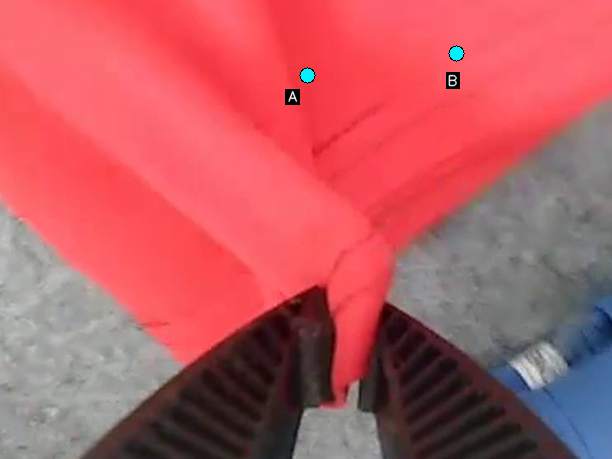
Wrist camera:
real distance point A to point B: 3 centimetres
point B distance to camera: 15 centimetres
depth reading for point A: 15 centimetres
